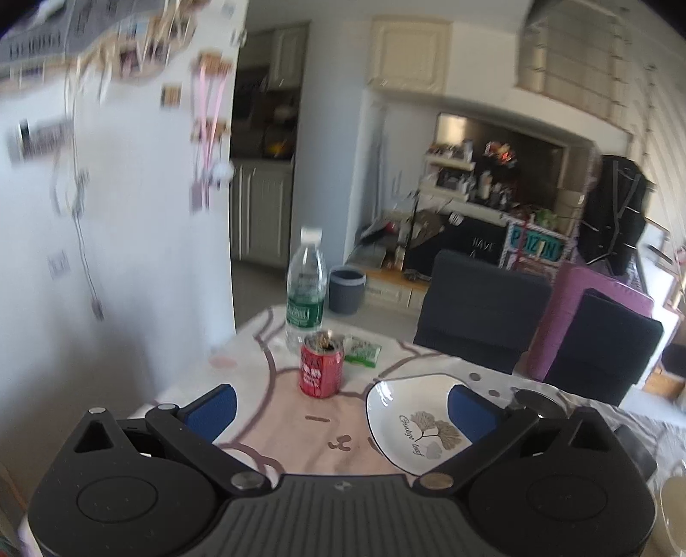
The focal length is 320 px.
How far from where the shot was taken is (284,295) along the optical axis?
7.563ft

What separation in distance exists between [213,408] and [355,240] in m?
2.28

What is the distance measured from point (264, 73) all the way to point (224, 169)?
71.78 inches

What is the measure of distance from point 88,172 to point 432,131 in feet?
7.19

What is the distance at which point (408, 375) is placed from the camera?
56.6cm

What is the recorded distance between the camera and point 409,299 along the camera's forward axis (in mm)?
2111

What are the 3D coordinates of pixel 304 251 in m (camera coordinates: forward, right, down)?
(0.497, -0.058, -0.097)

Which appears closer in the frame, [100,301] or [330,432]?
[330,432]

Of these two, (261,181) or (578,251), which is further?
(261,181)

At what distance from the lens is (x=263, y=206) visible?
2308 millimetres

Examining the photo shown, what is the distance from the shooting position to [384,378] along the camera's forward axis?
0.55 m

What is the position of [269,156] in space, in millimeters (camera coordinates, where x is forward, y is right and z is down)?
(2149, -540, -1172)

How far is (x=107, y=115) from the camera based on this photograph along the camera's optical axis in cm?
49.9

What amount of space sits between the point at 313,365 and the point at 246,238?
228.3cm

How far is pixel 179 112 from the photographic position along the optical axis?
2.278 ft

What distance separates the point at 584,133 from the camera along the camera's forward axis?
46.81 inches

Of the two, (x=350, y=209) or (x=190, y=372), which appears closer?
(x=190, y=372)
